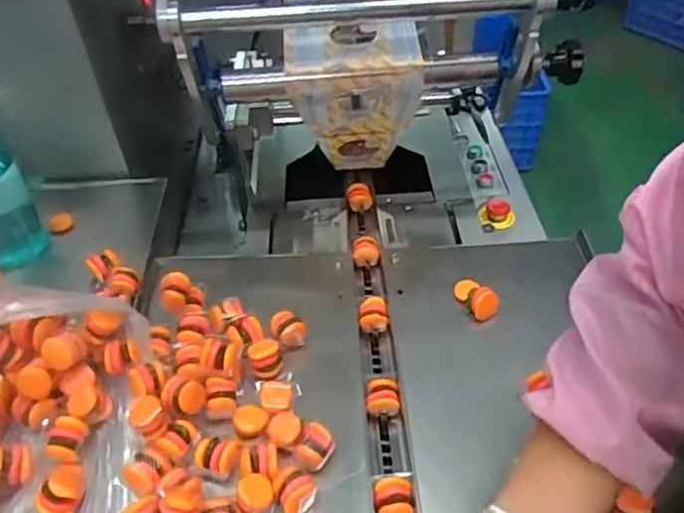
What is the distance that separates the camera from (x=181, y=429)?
1.745 ft

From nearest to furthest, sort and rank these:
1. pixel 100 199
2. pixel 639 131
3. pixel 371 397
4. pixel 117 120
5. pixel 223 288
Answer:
pixel 371 397 → pixel 100 199 → pixel 223 288 → pixel 117 120 → pixel 639 131

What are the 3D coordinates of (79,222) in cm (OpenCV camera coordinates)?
(-33.3, -4.4, 78.7)

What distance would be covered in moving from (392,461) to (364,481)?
79 mm

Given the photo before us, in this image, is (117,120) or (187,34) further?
(117,120)

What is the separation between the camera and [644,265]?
1.228 feet

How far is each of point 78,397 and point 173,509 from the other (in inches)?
5.49

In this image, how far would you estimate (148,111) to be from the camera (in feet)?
3.616

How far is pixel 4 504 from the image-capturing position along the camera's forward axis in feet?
1.616

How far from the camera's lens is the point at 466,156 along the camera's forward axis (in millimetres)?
1121

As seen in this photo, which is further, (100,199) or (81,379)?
(100,199)

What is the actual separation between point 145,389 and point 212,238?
50.4cm

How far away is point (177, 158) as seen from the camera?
115.3cm

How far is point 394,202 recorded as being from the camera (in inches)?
31.95

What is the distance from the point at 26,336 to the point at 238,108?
350mm

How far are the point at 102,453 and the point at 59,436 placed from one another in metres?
0.040

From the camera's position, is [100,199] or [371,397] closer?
[371,397]

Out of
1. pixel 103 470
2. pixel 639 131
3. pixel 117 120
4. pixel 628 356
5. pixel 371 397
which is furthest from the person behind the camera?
pixel 639 131

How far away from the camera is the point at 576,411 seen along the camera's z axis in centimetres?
38.1

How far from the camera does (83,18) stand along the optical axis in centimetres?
84.6

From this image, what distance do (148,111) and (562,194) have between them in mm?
1408

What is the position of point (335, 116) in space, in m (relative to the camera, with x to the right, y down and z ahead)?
(-0.007, -0.162, 0.713)

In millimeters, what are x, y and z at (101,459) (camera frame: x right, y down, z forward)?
(-203, 171, 525)
